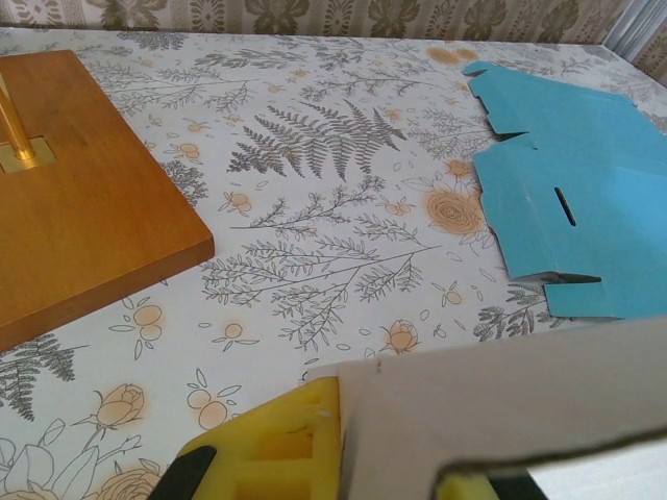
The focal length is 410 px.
Query: Tell me how far into the scene the spot at pixel 164,220 sits, measured from the camera.
Result: That's 22 centimeters.
Query: Of the spot at pixel 568,161 and the spot at pixel 80,138, which lies nearer to the camera?
Result: The closer one is the spot at pixel 80,138.
Query: camera to the spot at pixel 396,109 distance pls
Result: About 38 centimeters.
Query: Quick one: depth of the spot at pixel 634,304?
Result: Somewhere near 26 centimeters.
Query: Depth to the spot at pixel 74,448, please.
Result: Close to 16 centimeters.
Query: How far does the spot at pixel 74,448 sit from the spot at pixel 164,220?
Result: The distance is about 11 centimeters.
Query: Kindly provide the distance between the spot at pixel 538,60 and the spot at pixel 396,109.
Result: Somewhere around 29 centimeters.
Query: depth from camera for the spot at pixel 538,60
Result: It's roughly 53 centimeters from the lens.
